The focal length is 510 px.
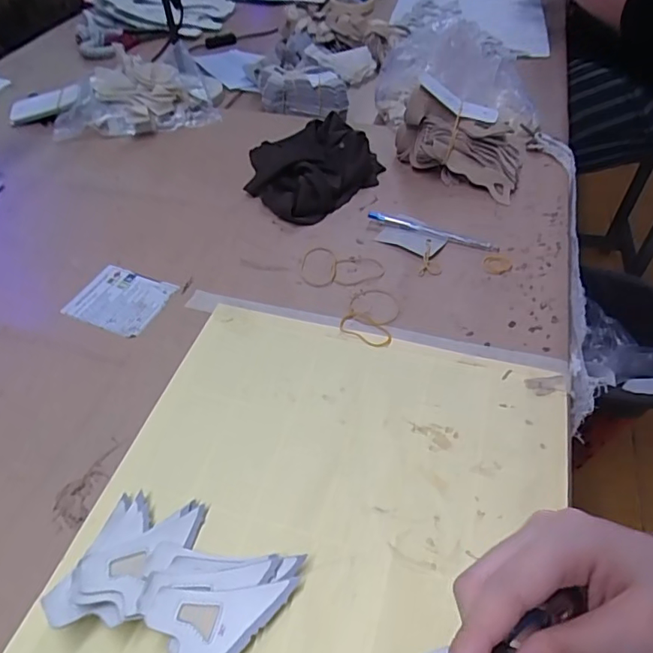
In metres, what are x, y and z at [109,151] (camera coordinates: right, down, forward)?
(-0.288, -0.232, 0.678)

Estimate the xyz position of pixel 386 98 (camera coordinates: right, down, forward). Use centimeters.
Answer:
(9.0, -34.0, 76.3)

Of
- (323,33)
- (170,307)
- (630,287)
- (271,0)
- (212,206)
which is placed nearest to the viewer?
(170,307)

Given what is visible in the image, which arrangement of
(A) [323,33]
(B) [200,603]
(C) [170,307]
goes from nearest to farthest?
(B) [200,603] < (C) [170,307] < (A) [323,33]

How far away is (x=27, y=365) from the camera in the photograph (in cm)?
43.7

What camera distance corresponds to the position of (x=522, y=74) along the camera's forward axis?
3.065ft

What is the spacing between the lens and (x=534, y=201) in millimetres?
569

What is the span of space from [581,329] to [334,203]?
0.40 m

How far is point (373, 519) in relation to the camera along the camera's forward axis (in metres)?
0.35

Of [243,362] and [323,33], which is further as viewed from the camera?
[323,33]

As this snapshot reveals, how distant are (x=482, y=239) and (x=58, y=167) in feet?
1.73

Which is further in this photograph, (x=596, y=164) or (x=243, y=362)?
(x=596, y=164)

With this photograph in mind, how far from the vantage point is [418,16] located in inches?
44.93

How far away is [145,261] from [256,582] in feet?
1.13

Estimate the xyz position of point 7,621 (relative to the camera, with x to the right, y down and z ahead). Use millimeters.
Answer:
(-196, 182, 314)

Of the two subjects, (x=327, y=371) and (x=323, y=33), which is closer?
(x=327, y=371)

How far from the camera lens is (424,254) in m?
0.51

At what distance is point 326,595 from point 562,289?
1.122 feet

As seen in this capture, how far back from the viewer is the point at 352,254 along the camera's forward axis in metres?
0.52

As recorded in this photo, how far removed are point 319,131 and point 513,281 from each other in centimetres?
30.5

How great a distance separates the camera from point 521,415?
1.302 feet

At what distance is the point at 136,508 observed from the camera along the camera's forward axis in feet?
1.15

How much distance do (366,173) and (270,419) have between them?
34.5 centimetres
